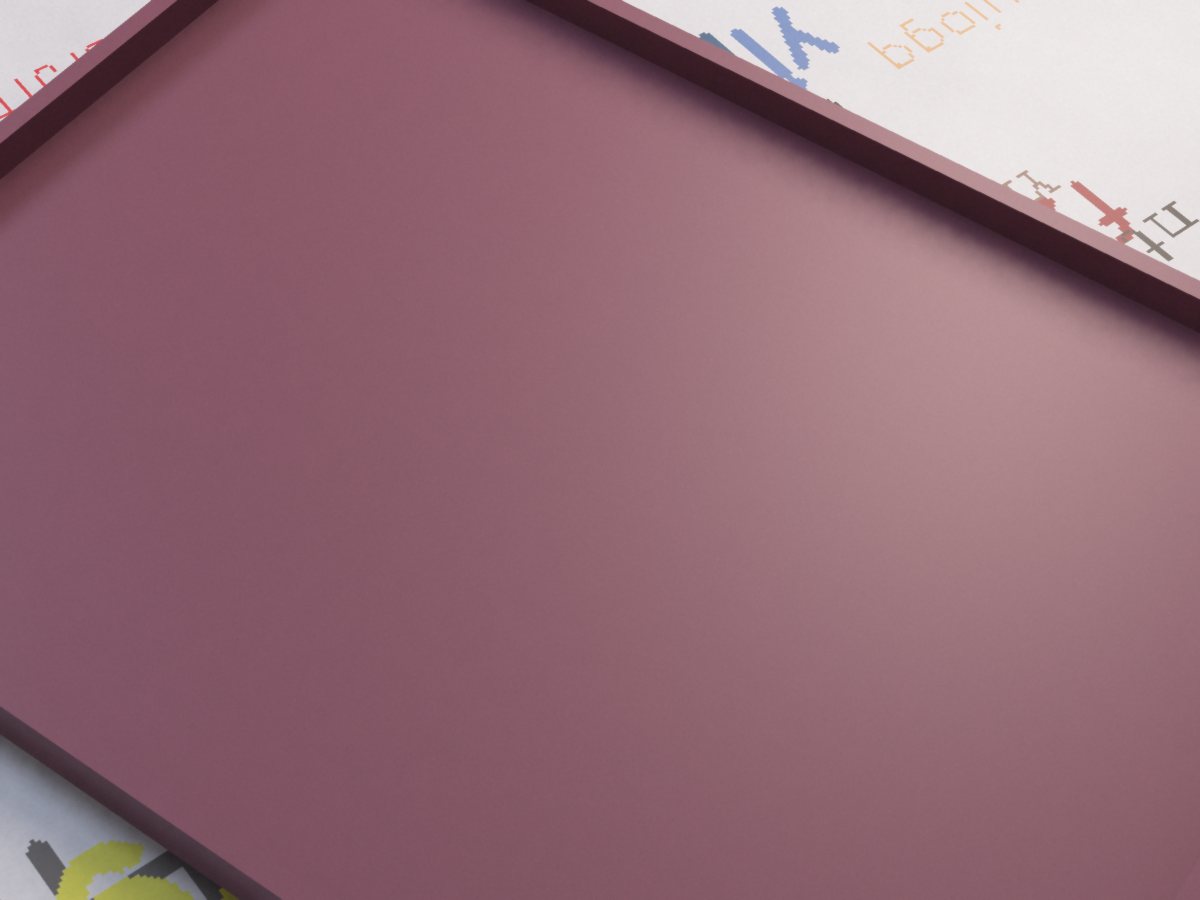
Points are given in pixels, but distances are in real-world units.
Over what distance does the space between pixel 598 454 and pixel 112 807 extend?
9.4 cm

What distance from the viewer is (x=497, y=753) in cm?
33.0

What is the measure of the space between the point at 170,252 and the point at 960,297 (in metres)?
0.134

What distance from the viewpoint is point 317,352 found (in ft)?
1.230

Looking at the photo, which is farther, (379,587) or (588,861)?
(379,587)

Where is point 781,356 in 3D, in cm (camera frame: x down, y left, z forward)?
(-1.5, -3.0, 37.7)

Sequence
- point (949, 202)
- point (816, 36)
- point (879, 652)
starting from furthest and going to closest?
1. point (816, 36)
2. point (949, 202)
3. point (879, 652)

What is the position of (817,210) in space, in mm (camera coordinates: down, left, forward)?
(-42, -38, 398)

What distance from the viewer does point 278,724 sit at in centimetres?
33.2

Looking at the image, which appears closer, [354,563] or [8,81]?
[354,563]

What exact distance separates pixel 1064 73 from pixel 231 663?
0.195 metres

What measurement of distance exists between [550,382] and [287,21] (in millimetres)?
99

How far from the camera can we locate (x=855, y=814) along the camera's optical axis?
32.5cm

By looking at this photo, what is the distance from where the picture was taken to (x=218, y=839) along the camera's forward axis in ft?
1.023

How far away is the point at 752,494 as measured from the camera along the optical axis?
0.359m

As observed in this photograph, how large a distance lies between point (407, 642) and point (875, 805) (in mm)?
73

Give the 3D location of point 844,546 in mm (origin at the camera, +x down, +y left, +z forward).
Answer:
(15, -38, 354)

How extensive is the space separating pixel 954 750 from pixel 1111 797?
0.023 meters

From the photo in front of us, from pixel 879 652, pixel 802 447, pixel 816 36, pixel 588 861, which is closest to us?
pixel 588 861

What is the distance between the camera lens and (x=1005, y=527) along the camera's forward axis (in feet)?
1.170

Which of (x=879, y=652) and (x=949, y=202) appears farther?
(x=949, y=202)

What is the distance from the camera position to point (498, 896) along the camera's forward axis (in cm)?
31.6

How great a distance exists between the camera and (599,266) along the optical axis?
1.273ft
